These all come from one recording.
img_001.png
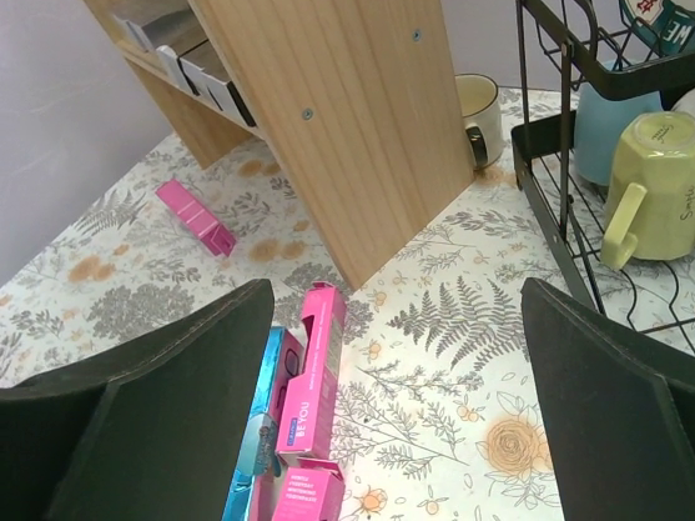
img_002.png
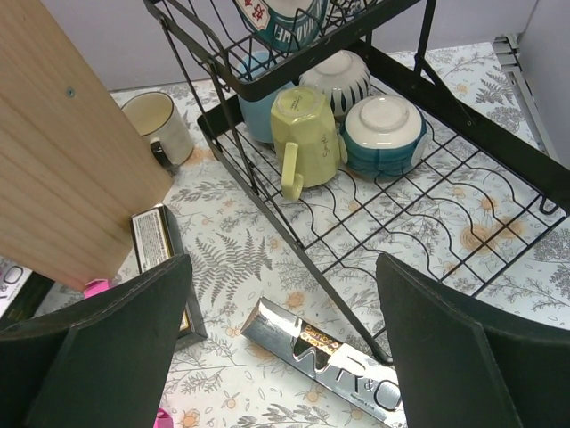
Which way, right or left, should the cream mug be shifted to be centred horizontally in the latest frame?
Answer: Right.
